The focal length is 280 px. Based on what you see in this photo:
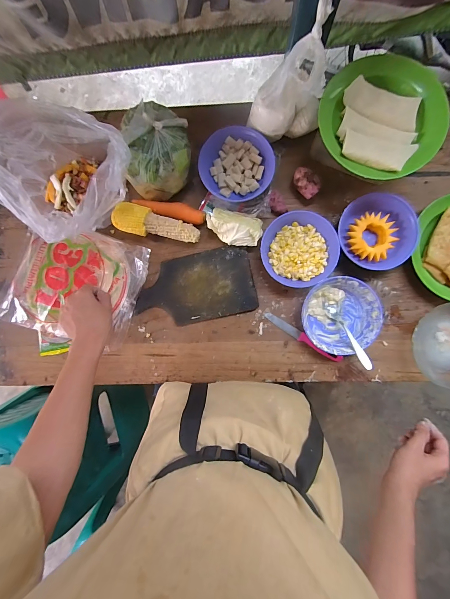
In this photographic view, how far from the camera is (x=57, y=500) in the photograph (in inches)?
13.47

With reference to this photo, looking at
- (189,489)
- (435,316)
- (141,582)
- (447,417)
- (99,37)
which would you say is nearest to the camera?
(141,582)

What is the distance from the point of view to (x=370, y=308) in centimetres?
57.0

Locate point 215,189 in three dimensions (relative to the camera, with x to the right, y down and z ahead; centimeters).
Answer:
(-2.1, -23.2, 59.7)

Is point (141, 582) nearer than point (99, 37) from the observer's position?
Yes

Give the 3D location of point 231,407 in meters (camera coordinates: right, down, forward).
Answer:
(0.010, 0.158, 0.415)

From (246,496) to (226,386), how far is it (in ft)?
0.851

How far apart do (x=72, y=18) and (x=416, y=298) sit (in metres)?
1.093

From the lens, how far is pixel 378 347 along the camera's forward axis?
1.946 ft

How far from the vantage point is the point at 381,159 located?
49.6cm

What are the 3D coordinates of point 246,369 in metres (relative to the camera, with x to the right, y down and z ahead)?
(0.045, 0.147, 0.599)

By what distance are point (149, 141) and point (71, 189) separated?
0.716 ft

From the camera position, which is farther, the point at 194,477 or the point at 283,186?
the point at 283,186

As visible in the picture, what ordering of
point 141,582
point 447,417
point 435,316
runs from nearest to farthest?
point 141,582, point 435,316, point 447,417

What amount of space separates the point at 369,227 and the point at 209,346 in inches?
16.38

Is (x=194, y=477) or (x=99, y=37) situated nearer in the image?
(x=194, y=477)

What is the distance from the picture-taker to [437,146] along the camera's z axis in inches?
19.51

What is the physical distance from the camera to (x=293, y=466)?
36.1 cm

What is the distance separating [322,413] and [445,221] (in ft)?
3.838

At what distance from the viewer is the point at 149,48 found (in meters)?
0.849

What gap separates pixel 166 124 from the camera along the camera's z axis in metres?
0.522

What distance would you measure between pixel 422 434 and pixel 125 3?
1.174m

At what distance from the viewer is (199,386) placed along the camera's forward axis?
0.539 meters
